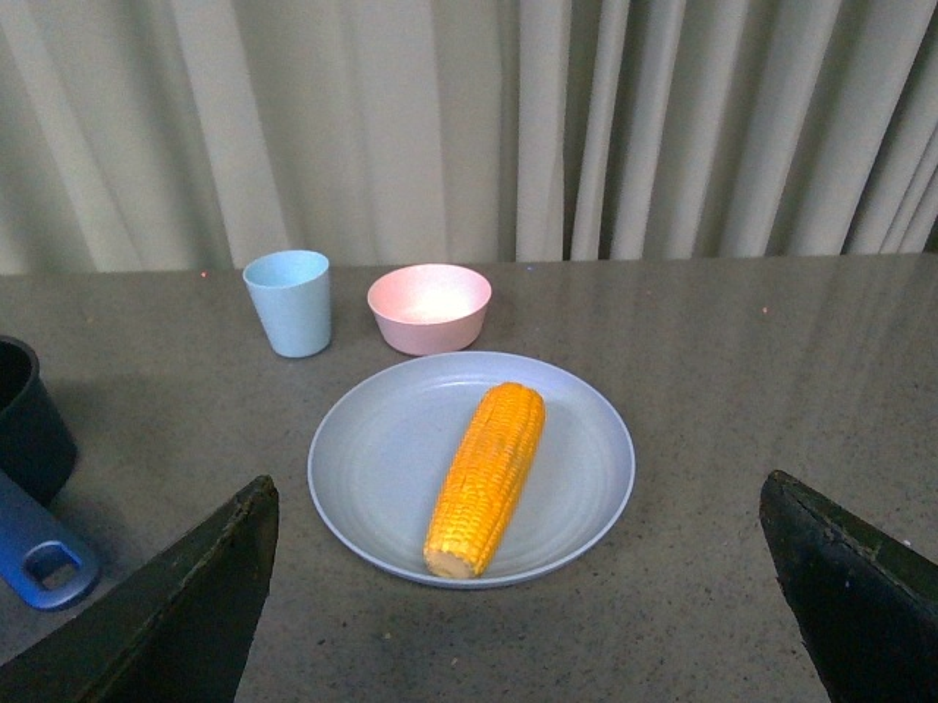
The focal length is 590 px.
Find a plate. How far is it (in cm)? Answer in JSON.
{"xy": [383, 440], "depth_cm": 44.0}
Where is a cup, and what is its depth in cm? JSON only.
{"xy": [290, 302], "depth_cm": 50.5}
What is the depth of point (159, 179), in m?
0.651
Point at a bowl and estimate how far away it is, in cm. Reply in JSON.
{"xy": [428, 308], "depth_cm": 59.9}
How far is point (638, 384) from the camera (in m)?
0.505
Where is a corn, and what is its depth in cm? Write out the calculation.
Location: (487, 476)
Edge pixels: (450, 468), (519, 496)
Size in the image = sqrt((519 - 450)^2 + (496 - 468)^2) = 74 px
True size: about 4.6 cm
Distance from the camera = focal length * true size / size in the image = 590 * 4.6 / 74 = 36.7 cm
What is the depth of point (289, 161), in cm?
65.3
